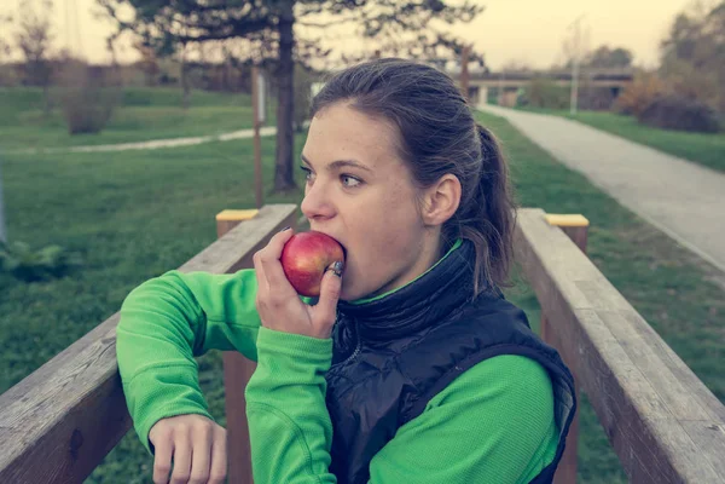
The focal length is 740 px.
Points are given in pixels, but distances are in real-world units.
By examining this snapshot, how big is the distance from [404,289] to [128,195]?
35.0 ft

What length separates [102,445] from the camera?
54.3 inches

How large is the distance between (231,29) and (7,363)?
285 inches

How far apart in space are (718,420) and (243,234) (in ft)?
5.89

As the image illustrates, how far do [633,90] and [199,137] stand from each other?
1796 cm

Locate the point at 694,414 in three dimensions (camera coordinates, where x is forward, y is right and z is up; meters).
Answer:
(1.30, 0.58, -0.30)

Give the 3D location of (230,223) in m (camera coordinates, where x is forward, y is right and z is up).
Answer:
(2.98, -0.53, 0.08)

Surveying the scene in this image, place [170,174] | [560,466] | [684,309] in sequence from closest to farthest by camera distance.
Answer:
[560,466], [684,309], [170,174]

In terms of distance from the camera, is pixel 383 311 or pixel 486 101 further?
pixel 486 101

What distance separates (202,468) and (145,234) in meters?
7.49

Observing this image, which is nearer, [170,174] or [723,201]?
[723,201]

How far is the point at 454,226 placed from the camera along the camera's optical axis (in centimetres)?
180

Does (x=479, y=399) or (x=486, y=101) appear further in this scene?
(x=486, y=101)

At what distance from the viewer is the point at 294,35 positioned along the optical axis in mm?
11109

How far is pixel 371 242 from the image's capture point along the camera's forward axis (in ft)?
5.27

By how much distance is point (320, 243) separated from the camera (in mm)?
1550

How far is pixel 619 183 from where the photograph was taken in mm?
11750

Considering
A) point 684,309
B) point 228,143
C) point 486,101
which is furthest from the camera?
point 486,101

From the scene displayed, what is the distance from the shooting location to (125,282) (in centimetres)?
639

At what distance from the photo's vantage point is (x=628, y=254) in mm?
7168

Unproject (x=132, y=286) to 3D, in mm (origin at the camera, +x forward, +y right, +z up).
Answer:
(6238, -1937, -371)

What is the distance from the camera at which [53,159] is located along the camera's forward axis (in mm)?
17062

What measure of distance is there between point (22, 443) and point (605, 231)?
25.1 feet
